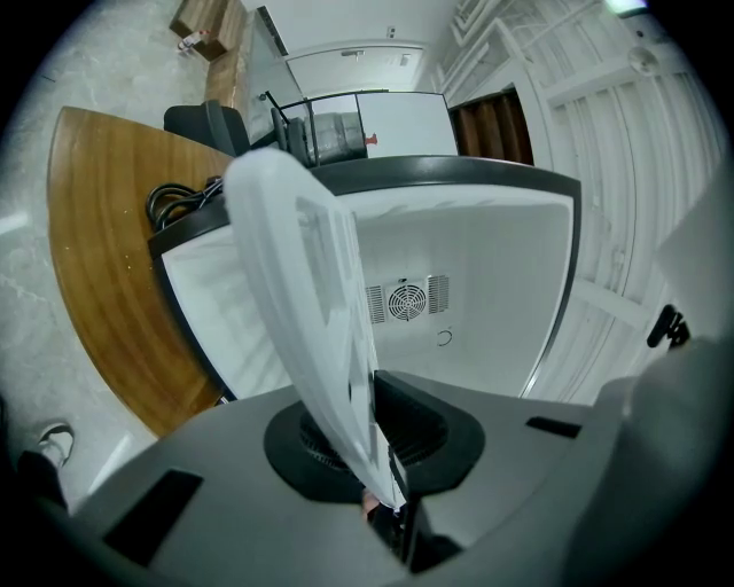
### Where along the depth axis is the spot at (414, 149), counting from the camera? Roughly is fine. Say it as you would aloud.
one thousand two hundred forty-nine millimetres

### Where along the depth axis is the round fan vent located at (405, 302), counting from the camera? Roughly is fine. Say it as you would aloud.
three hundred fifty-nine millimetres

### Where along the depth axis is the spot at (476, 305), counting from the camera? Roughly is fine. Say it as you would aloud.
three hundred fifty-three millimetres

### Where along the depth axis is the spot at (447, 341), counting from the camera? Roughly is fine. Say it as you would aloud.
four hundred eight millimetres

